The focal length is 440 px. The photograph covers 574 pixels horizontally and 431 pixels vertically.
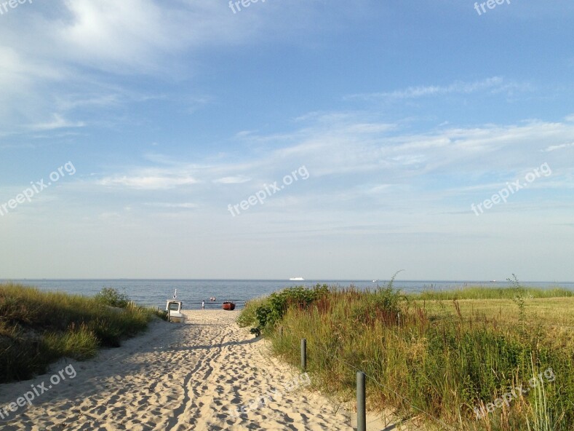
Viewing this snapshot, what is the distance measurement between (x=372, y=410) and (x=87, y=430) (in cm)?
402

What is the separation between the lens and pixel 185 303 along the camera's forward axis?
189ft

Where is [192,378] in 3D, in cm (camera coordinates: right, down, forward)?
(-206, 356, 964)

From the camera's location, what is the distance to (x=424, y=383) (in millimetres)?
5893

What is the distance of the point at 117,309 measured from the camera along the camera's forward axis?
18838 mm

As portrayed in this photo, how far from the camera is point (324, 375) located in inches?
318

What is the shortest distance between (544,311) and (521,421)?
32.6ft

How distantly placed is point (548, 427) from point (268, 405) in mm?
4445

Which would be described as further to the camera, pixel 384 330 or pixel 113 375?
pixel 113 375

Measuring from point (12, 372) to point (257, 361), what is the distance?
5.69 m

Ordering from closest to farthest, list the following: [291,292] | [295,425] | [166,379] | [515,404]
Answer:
[515,404] < [295,425] < [166,379] < [291,292]

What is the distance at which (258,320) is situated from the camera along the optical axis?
17.1m

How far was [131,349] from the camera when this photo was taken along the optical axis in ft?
43.4

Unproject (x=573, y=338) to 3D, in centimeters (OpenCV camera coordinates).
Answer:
(422, 182, 653)

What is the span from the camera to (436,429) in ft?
17.3

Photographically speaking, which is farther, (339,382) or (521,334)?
(339,382)

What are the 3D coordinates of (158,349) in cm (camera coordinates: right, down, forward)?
(-404, 420, 1390)

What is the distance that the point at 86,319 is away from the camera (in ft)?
44.8

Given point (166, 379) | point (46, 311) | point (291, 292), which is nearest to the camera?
point (166, 379)

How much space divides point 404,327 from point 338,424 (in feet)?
7.55

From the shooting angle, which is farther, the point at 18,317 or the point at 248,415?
the point at 18,317

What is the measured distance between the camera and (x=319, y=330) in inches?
386

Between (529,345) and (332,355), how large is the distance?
3386 millimetres
